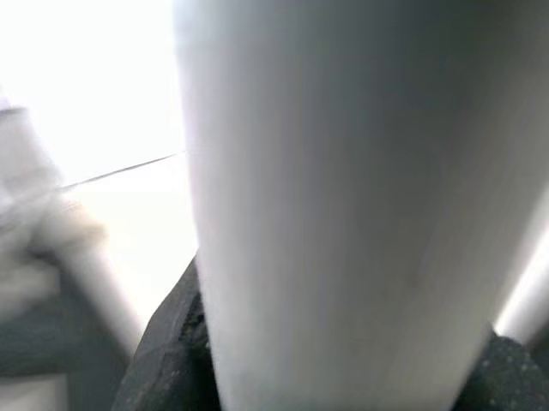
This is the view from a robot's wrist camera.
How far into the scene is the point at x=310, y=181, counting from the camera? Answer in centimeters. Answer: Approximately 5.4 cm
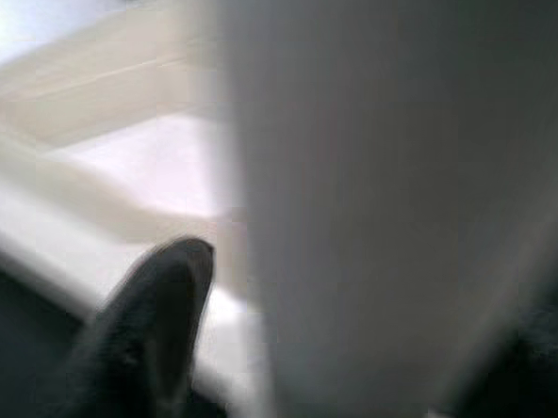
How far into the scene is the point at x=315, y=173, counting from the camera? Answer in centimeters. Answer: Approximately 7.0 cm
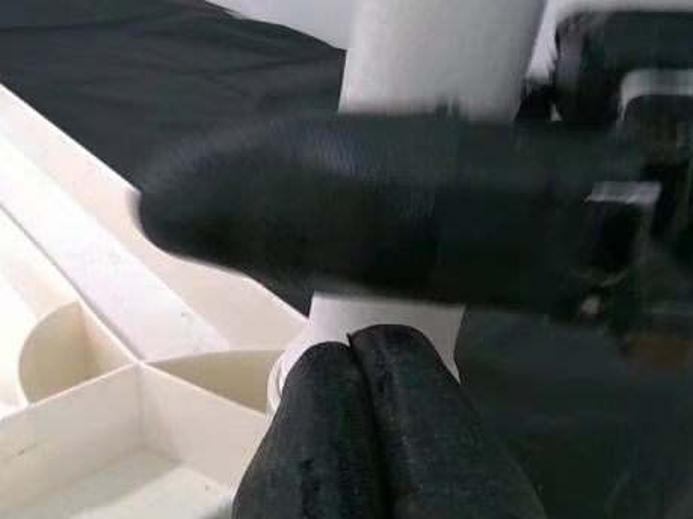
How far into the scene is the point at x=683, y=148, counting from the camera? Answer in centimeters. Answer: Approximately 10.0 cm
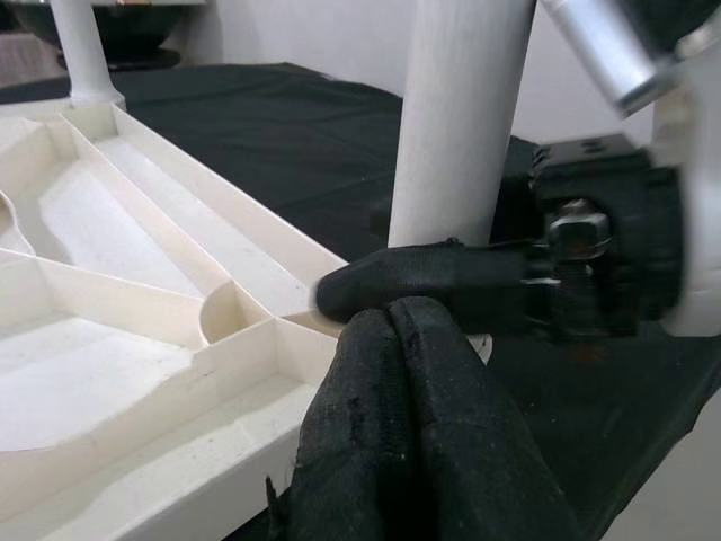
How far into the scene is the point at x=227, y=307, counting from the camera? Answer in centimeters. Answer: Approximately 20.4 cm
